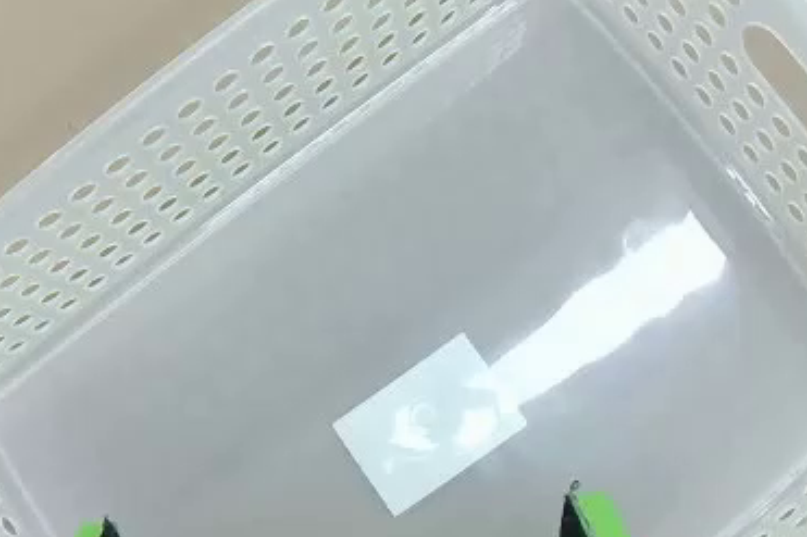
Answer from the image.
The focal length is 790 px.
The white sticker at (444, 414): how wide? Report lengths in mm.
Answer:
34mm.
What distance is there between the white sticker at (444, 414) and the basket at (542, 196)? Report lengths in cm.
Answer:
7.5cm.
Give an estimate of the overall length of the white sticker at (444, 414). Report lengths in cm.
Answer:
4.9cm.
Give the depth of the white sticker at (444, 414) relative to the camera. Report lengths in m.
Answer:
0.237m.
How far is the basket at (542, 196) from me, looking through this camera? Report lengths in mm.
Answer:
242mm.
